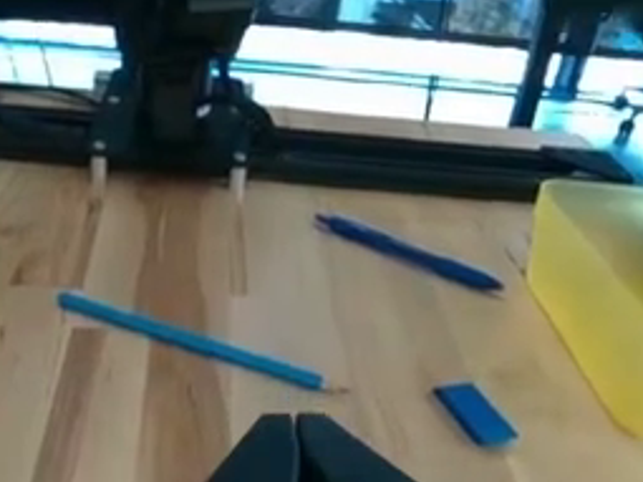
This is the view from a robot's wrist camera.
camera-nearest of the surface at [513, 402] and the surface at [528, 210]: The surface at [513, 402]
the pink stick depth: Can't see any pink stick
